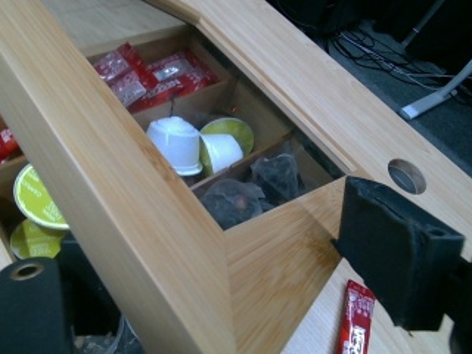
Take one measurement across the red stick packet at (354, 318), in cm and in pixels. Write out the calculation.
Actual span ~ 2.2 cm
Opposite edges: (343, 316), (370, 321)
Span in pixels = sqrt((370 - 343)**2 + (321 - 316)**2) = 27 px
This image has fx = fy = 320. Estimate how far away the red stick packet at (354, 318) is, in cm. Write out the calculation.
Distance from the camera = focal length * actual span / span in pixels = 320 * 2.2 / 27 = 26.1 cm
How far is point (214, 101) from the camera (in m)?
0.279
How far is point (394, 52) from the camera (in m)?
1.918
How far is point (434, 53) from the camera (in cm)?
187.7
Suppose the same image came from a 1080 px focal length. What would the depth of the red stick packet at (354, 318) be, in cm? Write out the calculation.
Distance from the camera = focal length * actual span / span in pixels = 1080 * 2.2 / 27 = 88.0 cm
